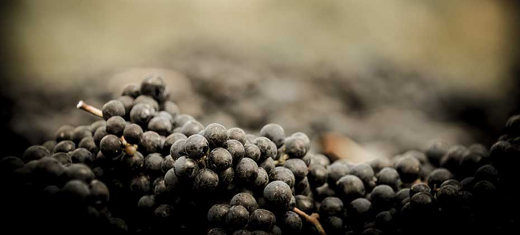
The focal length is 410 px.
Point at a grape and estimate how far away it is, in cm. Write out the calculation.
Position in the image: (453, 158)
Opposite edges: (446, 168), (462, 145)
Span in pixels = √((462 − 446)² + (168 − 145)²) = 28 px
Real span ≈ 1.4 cm
Depth = focal length × real span ÷ span in pixels = 410 × 1.4 ÷ 28 = 20.5 cm
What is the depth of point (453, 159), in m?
0.20
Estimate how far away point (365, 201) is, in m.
0.19
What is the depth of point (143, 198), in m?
0.17
